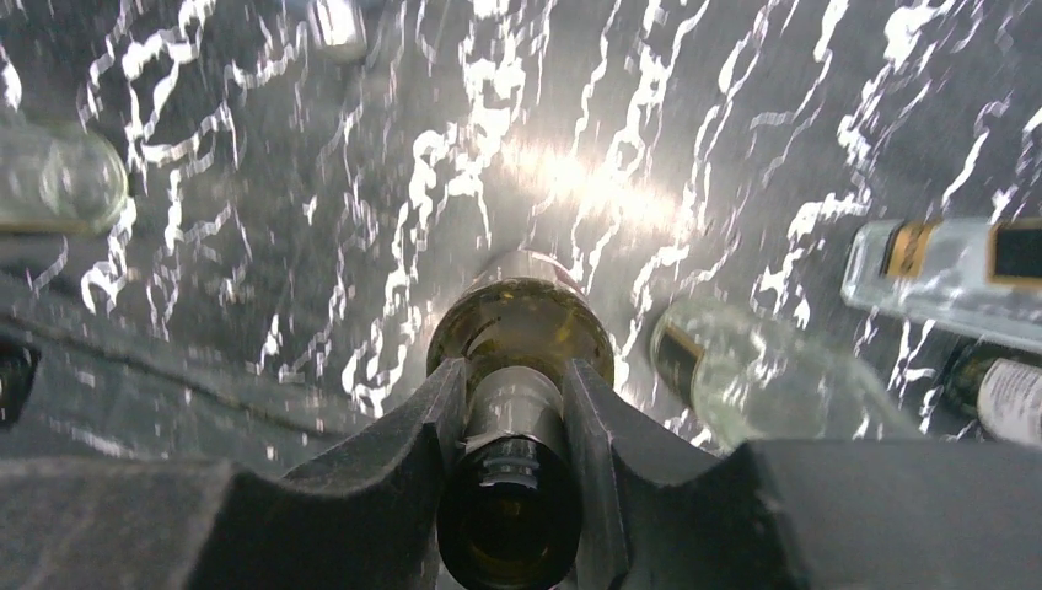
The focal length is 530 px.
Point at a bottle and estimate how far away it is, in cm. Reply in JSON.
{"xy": [949, 271], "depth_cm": 30.9}
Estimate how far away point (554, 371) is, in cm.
17.2
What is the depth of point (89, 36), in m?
0.375
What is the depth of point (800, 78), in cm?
38.9
